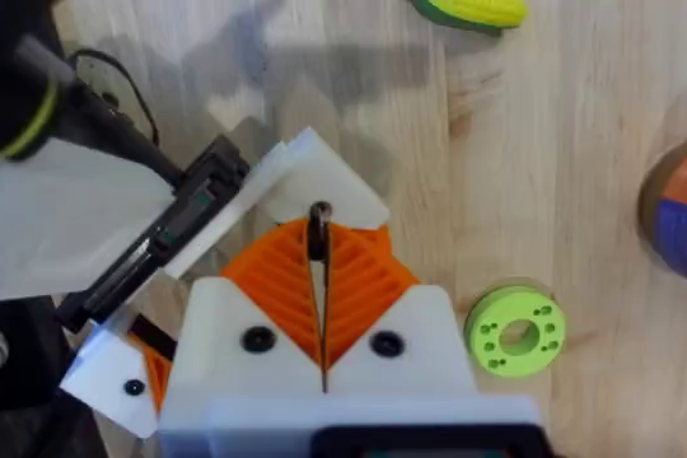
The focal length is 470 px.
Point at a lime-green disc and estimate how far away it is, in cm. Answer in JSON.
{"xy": [512, 304], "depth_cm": 41.3}
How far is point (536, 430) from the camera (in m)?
0.10
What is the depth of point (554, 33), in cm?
36.3
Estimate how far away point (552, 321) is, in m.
0.42
